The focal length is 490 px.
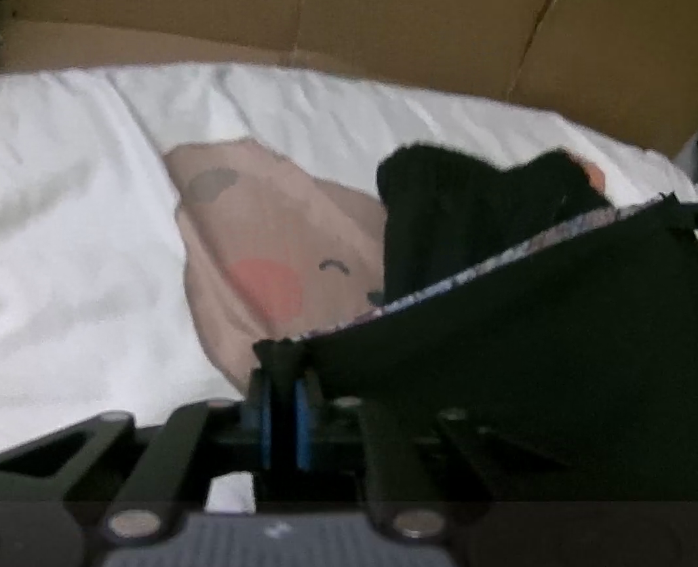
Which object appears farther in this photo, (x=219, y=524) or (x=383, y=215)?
(x=383, y=215)

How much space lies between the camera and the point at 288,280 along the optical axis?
0.740 ft

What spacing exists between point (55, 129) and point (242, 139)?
11.6 centimetres

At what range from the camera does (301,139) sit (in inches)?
11.72

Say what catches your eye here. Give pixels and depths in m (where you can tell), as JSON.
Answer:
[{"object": "black garment", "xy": [545, 329]}, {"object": "white bedsheet", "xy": [21, 231], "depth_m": 0.198}]

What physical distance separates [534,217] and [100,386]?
216 millimetres

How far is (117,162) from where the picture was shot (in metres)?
0.236

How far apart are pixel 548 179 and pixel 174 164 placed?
215 millimetres

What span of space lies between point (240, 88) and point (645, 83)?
0.382 metres

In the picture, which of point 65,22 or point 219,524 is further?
point 65,22

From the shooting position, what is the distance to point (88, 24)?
1.211 ft

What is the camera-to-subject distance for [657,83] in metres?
0.379

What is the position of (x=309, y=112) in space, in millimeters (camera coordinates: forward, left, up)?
(318, 25, 117)

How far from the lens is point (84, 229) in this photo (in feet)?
0.687

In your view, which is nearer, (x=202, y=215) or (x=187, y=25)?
(x=202, y=215)

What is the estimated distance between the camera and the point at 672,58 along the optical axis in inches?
13.78

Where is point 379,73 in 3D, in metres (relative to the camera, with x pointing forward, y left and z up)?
(0.417, -0.032, 0.192)

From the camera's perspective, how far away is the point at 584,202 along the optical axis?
255mm
